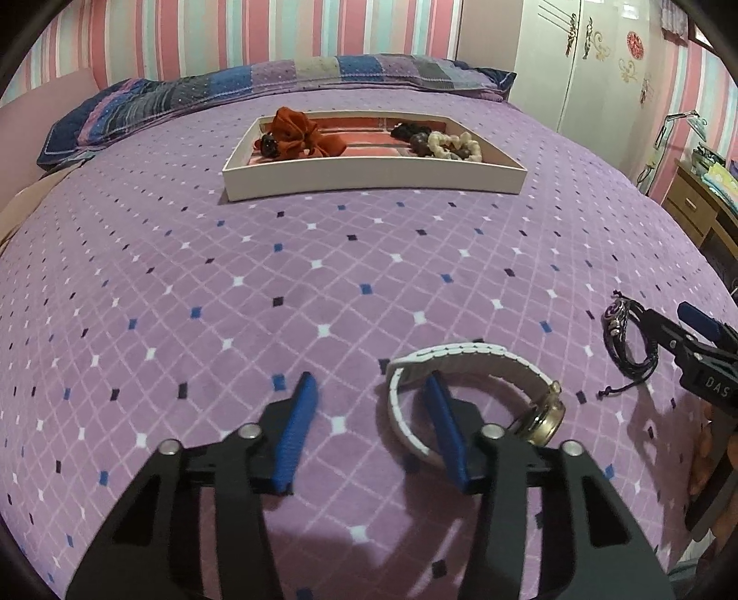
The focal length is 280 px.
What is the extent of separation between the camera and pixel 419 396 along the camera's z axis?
12.7cm

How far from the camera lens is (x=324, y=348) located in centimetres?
14.1

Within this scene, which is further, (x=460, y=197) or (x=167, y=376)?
(x=460, y=197)

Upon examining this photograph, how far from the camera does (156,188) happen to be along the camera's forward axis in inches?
10.99

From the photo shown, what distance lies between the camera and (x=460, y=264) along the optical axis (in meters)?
0.19

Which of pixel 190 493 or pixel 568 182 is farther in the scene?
pixel 568 182

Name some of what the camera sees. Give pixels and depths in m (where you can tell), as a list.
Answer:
- watch (475, 363): 0.124 m
- white tray (369, 180): 0.259 m
- orange scrunchie (300, 132): 0.247 m
- cream bracelet (455, 143)

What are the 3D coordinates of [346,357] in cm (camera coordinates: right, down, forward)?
(-1.1, 2.7, 13.8)

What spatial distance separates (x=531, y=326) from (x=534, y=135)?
27.30 inches

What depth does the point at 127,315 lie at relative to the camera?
14.3cm

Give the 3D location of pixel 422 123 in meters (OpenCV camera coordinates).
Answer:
(0.094, -0.318, 0.427)

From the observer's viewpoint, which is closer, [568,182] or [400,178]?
[400,178]

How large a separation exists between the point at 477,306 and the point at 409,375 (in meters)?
0.07

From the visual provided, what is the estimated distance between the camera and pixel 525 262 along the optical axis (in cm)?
20.0

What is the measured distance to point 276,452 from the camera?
6.9 cm

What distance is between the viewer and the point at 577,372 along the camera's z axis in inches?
5.28

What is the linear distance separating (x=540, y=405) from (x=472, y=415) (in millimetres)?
37

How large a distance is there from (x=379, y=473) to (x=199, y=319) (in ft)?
0.42
